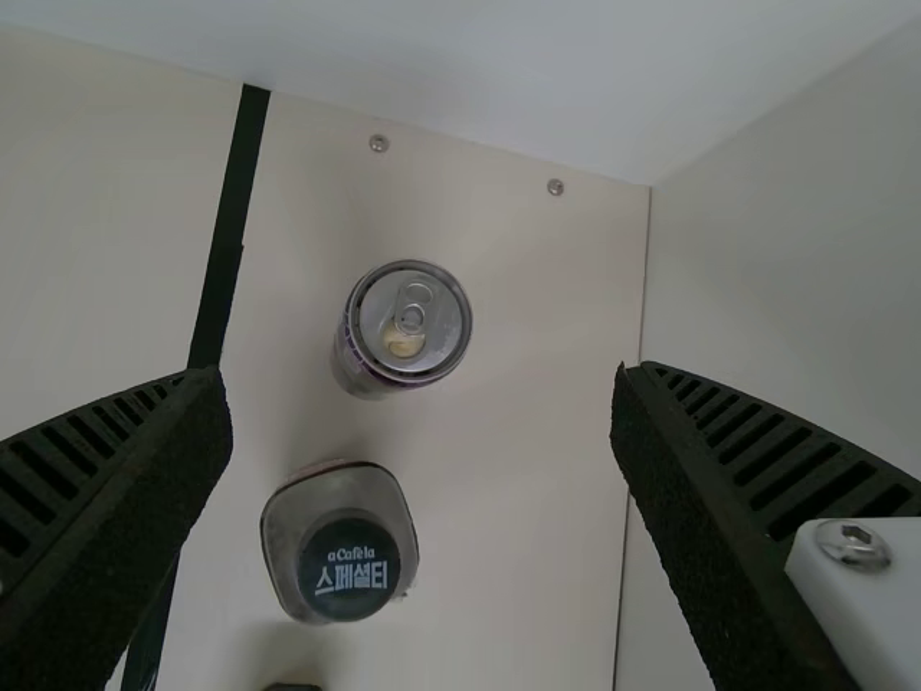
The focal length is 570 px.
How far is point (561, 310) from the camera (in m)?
0.431
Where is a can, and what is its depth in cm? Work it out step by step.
Location: (405, 330)
Endpoints: (383, 267), (414, 387)
Span in the image = √((414 - 383)² + (387 - 267)²) = 124 px
Physical span ≈ 5.3 cm
Depth = focal length · physical span / span in the image = 570 · 5.3 / 124 = 24.4 cm
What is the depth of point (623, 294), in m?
0.447
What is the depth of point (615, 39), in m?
0.312
